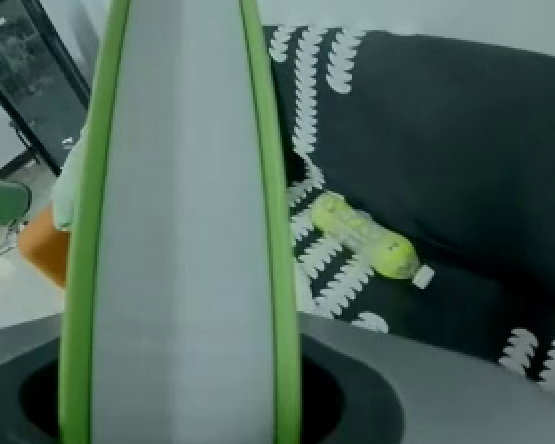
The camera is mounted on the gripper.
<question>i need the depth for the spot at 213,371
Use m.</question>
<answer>Somewhere near 0.070 m.</answer>
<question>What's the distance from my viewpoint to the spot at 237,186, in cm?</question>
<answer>7.7 cm from the camera.</answer>
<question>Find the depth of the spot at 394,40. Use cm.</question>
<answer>38.7 cm or so.</answer>
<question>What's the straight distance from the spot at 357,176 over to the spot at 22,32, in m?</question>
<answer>1.252 m</answer>
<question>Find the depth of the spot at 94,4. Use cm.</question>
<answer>It's roughly 88.7 cm from the lens.</answer>
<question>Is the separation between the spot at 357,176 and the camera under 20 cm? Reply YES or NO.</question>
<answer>NO</answer>
